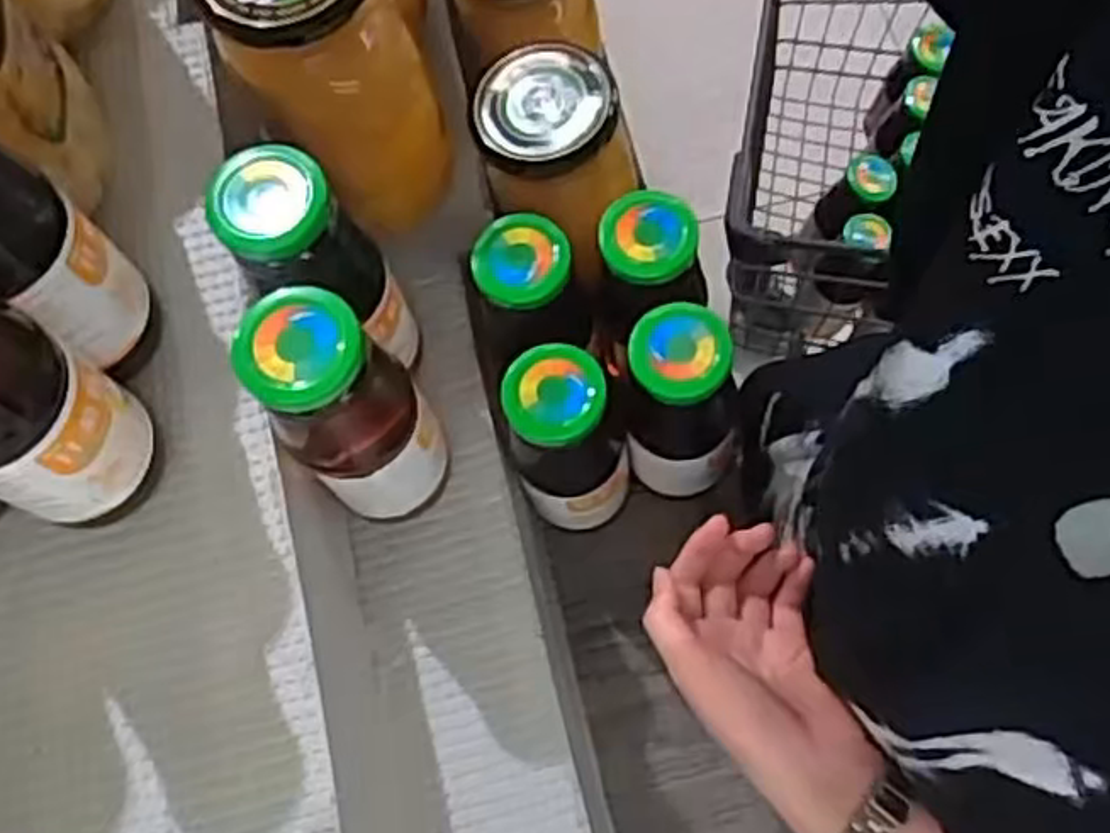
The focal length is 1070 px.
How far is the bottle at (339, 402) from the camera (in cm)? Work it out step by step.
Edges: (252, 304), (432, 502)
True size: about 11.7 cm
Size in the image = sqrt((432 - 252)^2 + (502 - 304)^2) = 268 px
Distance = focal length * true size / size in the image = 1070 * 11.7 / 268 = 46.7 cm
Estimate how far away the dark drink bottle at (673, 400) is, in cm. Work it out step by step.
Edges: (680, 302), (680, 498)
True size: about 10.3 cm
Size in the image = 498 - 302 = 196 px
Distance = focal length * true size / size in the image = 1070 * 10.3 / 196 = 56.2 cm
